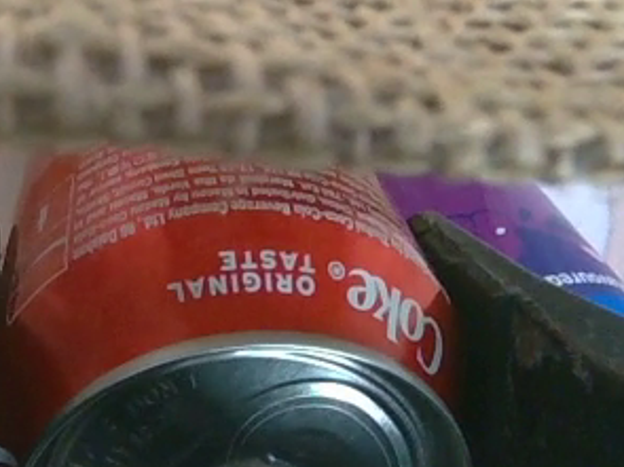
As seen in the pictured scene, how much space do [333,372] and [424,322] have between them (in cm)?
1.6

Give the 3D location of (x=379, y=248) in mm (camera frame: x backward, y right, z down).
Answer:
(-110, 8, 2)

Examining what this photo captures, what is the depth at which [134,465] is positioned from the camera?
0.10 meters

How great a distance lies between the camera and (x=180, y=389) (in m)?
0.10

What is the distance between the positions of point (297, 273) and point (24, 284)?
0.04 meters

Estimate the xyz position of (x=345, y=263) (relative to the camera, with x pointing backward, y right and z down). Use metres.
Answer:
(-0.105, 0.004, 0.003)

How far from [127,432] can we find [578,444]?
48 mm

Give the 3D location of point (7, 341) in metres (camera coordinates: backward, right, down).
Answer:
(-0.103, -0.038, 0.014)

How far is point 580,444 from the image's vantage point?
0.08m

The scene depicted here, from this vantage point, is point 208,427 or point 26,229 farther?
point 26,229

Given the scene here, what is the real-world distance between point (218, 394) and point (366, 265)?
0.03 metres

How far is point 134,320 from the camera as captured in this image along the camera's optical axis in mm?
97

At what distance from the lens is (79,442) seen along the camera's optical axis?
9.6 cm

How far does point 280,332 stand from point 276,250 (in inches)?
0.45

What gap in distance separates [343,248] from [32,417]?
0.04m

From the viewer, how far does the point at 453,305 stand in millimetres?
114

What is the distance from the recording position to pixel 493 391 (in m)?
0.10

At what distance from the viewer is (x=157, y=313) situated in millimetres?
97

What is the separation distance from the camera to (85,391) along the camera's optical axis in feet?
0.31
